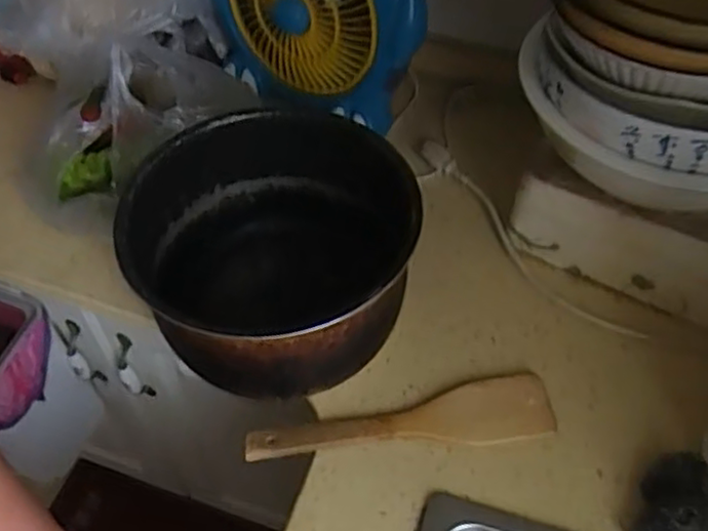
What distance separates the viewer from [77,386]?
857 millimetres

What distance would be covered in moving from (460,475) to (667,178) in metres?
0.265

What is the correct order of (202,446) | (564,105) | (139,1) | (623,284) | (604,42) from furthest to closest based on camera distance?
(202,446) → (139,1) → (623,284) → (564,105) → (604,42)

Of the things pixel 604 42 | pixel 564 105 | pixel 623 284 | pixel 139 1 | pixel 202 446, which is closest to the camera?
pixel 604 42

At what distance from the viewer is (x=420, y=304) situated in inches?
24.66

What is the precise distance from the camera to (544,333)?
615 millimetres

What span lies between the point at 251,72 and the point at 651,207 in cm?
45.1

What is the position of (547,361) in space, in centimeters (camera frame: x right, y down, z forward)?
(16.6, 8.2, 60.2)

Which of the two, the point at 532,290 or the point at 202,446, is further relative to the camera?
the point at 202,446

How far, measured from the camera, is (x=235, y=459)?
3.215ft

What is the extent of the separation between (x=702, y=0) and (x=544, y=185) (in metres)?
0.186

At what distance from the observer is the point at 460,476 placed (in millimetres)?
536

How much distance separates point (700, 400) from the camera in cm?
56.4

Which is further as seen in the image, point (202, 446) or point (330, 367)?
point (202, 446)

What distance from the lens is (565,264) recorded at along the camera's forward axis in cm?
64.6

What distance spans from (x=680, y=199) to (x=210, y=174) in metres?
0.389

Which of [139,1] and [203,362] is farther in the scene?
[139,1]

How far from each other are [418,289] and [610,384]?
7.12 inches

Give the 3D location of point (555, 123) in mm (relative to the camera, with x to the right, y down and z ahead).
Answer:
(154, -109, 537)

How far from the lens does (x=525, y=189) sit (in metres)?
0.610

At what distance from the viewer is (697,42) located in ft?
1.489

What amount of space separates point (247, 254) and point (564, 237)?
29.5 cm

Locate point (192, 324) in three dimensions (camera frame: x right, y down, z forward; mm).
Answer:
(-109, 40, 475)
